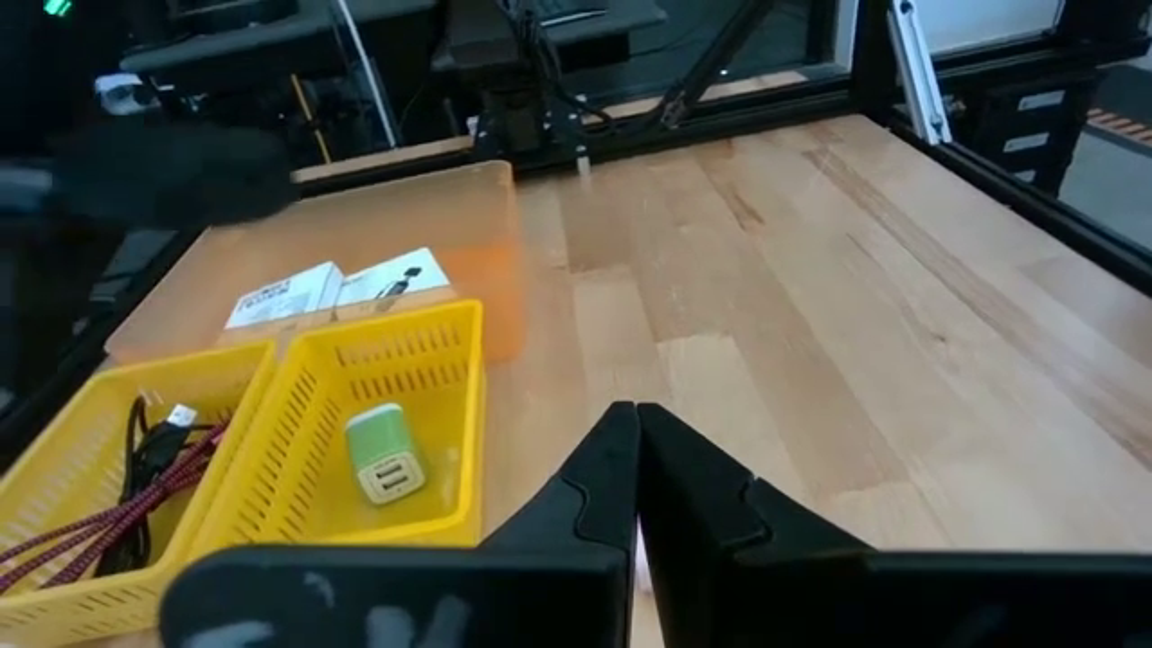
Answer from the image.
1. Estimate depth: the small green charger. (Unit: metres)
0.284 meters
2. Before I do anything, I need to know how wide the small green charger is. (Unit: metres)
0.030 meters
3. Guess the length of the small green charger. (Unit: metres)
0.047 meters
